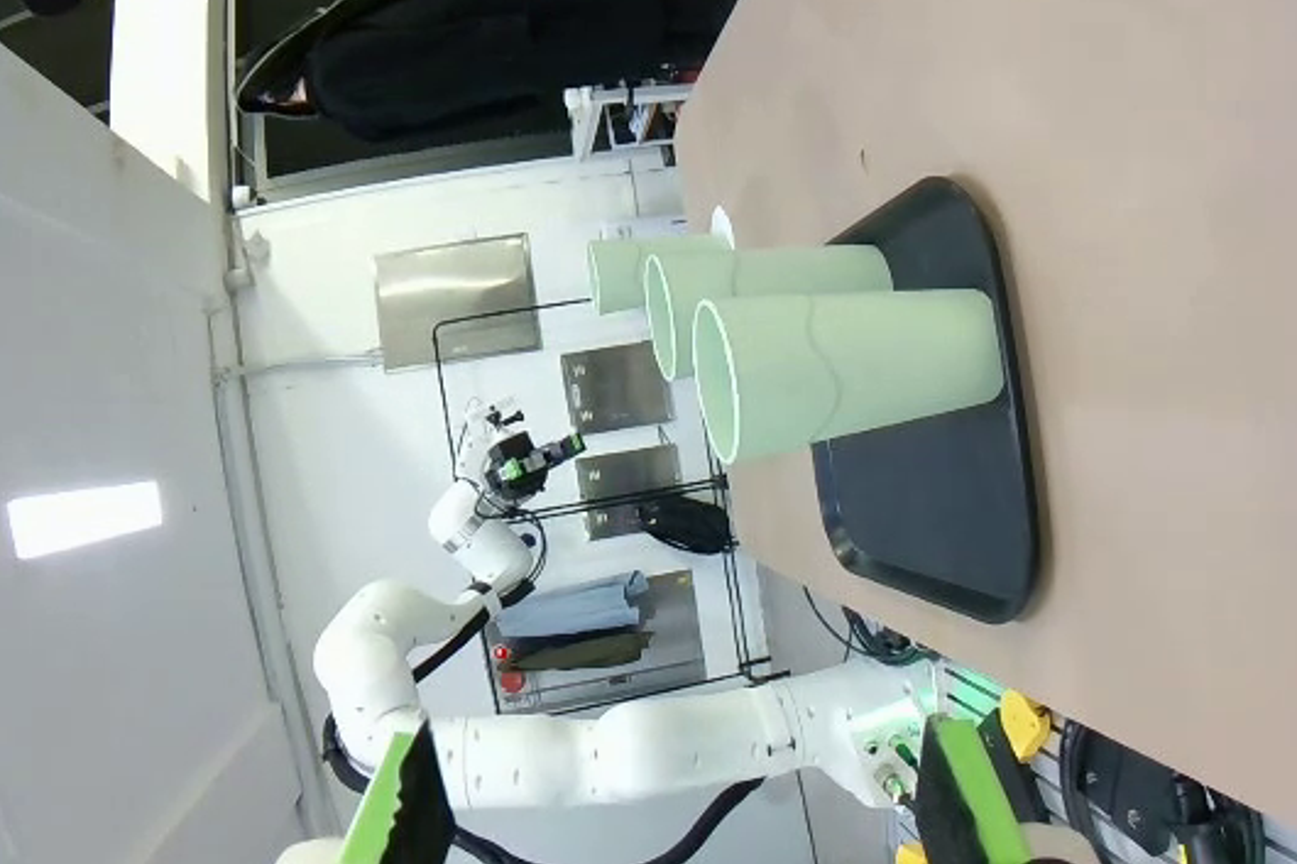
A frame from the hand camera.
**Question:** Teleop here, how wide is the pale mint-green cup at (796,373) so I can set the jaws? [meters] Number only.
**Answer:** 0.072

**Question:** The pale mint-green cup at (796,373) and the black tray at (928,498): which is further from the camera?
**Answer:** black tray

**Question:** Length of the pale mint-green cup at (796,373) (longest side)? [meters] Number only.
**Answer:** 0.166

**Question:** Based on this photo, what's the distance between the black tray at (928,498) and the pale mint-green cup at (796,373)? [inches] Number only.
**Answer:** 8.1

